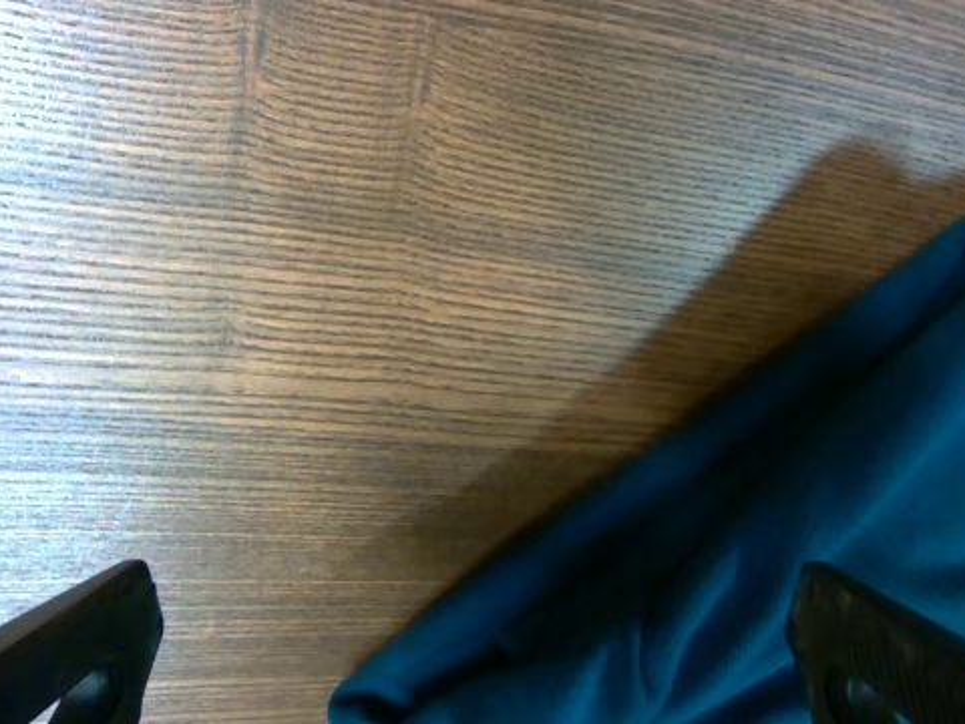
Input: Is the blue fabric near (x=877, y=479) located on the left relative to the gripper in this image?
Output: No.
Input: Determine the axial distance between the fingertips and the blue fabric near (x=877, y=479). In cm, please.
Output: 7.3 centimeters.
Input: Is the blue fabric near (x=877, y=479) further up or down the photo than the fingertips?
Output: Up.
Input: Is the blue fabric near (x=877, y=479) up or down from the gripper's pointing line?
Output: Down.
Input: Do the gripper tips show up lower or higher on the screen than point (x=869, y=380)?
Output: Lower.
